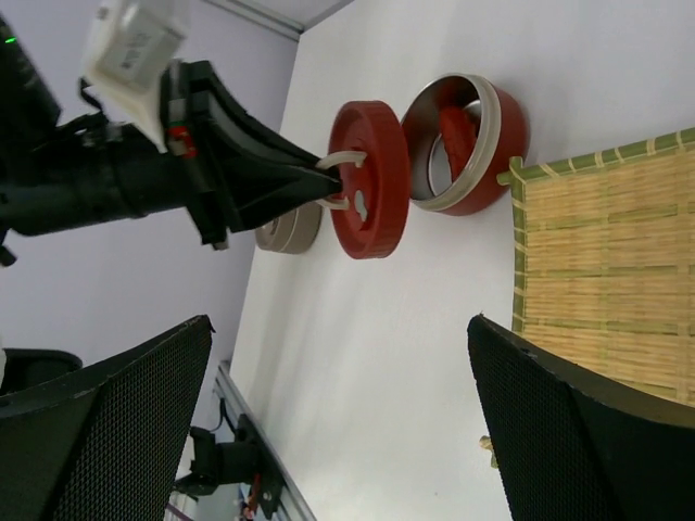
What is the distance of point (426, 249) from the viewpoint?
426mm

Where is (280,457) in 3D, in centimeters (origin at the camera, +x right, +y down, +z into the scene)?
(-10.0, 29.1, 63.7)

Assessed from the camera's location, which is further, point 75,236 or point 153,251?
point 153,251

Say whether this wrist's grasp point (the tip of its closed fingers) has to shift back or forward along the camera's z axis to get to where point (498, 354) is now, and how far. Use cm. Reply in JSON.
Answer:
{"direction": "back", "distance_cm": 2.7}

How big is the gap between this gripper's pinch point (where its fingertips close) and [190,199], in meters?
0.151

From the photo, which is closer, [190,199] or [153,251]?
[190,199]

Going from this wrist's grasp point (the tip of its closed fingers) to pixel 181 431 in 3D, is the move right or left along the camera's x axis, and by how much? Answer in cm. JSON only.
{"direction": "left", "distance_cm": 4.4}

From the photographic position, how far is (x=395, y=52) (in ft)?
1.731

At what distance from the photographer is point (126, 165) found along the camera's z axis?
0.802ft

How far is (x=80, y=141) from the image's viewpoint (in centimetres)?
24.5

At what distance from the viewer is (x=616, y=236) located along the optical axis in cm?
26.7

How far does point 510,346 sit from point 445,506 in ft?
1.008

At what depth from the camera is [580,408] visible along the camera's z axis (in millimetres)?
79

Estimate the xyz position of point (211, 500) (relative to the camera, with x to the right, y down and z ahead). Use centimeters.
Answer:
(-27.8, 48.5, 86.2)

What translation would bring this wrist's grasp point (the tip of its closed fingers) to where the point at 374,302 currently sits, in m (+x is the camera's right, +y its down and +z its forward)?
(0.034, 0.024, 0.340)

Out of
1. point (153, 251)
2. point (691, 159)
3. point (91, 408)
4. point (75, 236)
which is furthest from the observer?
point (153, 251)

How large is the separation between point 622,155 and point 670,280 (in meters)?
0.083

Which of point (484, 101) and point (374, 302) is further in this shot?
point (374, 302)

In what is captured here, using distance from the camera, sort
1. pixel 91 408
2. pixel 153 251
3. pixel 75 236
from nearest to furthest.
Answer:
pixel 91 408, pixel 75 236, pixel 153 251

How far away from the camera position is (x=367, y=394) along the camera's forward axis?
0.474m

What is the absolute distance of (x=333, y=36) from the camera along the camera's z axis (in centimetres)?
69.2

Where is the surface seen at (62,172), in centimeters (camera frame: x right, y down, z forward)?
(-16.2, -5.3, 24.0)

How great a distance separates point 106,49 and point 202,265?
74.3 centimetres

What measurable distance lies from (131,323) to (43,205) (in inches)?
26.69

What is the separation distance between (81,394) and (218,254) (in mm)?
855

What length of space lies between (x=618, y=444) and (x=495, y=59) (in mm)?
391

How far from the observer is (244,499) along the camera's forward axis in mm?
718
